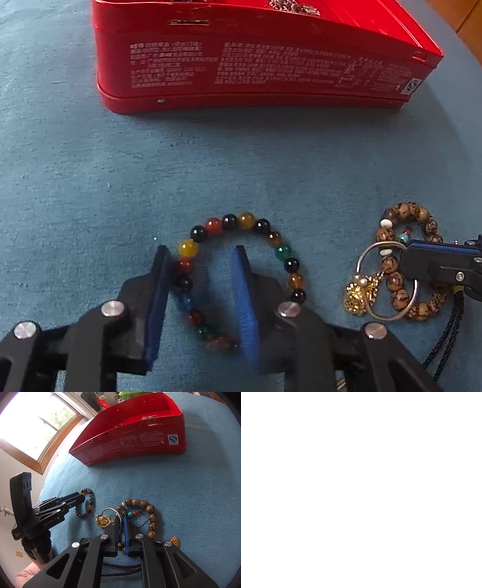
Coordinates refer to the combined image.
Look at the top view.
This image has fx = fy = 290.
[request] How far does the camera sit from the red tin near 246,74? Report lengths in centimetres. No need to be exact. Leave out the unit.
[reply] 15
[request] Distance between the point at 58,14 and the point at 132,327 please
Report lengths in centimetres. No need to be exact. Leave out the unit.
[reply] 24
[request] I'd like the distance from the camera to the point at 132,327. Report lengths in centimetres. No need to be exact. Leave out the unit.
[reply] 7
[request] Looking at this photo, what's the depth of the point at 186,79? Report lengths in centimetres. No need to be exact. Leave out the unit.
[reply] 14
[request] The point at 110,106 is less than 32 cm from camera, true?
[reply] yes
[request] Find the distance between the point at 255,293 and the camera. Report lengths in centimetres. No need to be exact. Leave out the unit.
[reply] 9
